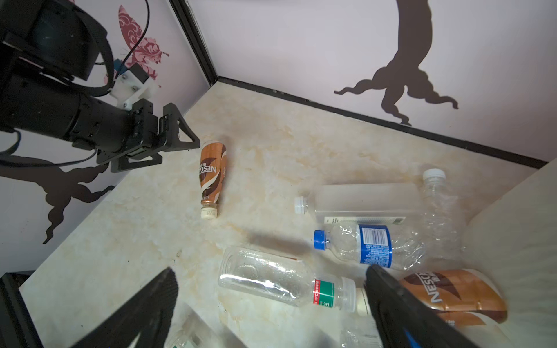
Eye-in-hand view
Need to know how much deeper point x=220, y=221 is than point x=343, y=327. Give it in inches. -> 5.0 in.
Need to know how much deeper point x=219, y=336 is than point x=497, y=300. Give it in inches. -> 3.3 in.
Point x=467, y=239 is how far from the camera? Give it in inches. -> 11.9 in.
Depth-wise, point x=312, y=266 or point x=312, y=333: which comes first? -> Point x=312, y=333.
Roughly how far is point x=220, y=221 from point x=219, y=336 in the actual scene? Give it in inches. -> 7.2 in.
What's the length of the vector from point x=343, y=327 to point x=497, y=300? Give it in inches. -> 7.4 in.
